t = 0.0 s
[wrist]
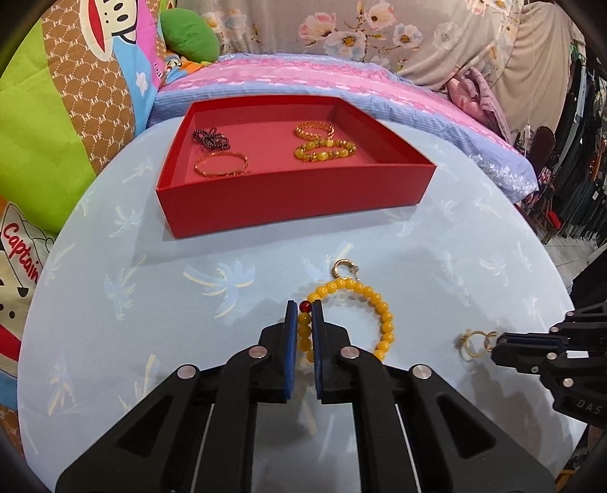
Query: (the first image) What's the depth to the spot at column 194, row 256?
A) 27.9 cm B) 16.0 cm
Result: B
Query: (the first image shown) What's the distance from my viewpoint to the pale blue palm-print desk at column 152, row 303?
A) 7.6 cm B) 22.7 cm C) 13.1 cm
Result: C
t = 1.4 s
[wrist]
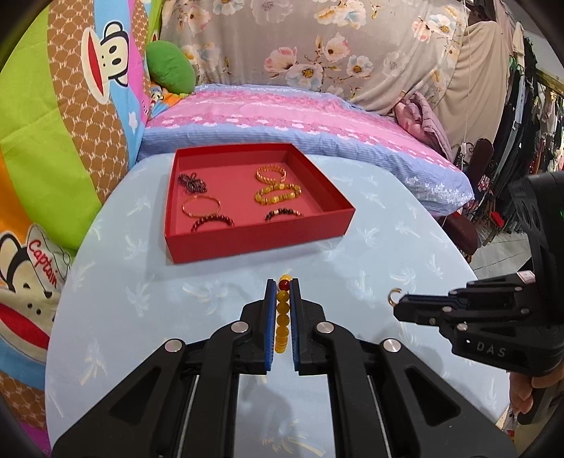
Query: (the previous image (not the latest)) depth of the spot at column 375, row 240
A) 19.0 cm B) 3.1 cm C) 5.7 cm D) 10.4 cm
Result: A
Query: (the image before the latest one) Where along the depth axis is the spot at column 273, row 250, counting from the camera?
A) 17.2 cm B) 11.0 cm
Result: A
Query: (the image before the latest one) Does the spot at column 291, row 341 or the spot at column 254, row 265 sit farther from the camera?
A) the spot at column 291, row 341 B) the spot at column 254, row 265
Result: B
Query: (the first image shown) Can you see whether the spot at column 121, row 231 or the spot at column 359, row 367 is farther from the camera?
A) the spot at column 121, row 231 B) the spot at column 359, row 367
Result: A
